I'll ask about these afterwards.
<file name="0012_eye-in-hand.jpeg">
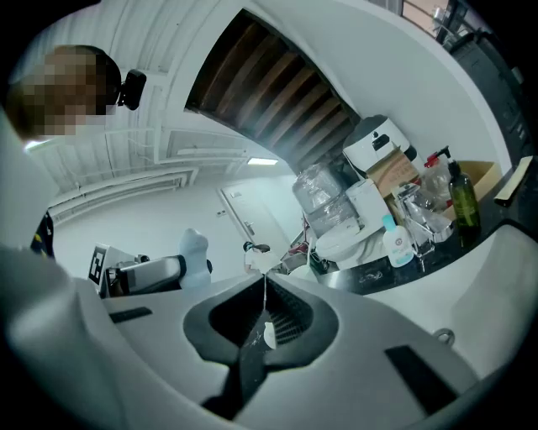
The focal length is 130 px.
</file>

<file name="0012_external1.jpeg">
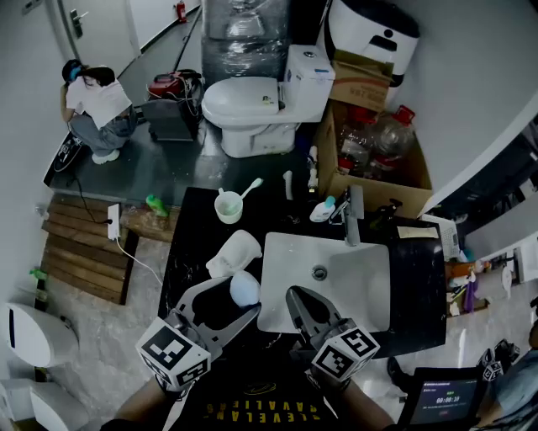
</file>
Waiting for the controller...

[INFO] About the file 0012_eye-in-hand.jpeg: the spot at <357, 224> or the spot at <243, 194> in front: The spot at <357, 224>.
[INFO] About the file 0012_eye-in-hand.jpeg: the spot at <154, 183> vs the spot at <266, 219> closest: The spot at <154, 183>.
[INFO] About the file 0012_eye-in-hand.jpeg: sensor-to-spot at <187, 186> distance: 2.16 meters.
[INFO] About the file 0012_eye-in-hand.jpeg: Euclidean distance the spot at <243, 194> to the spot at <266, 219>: 0.81 meters.
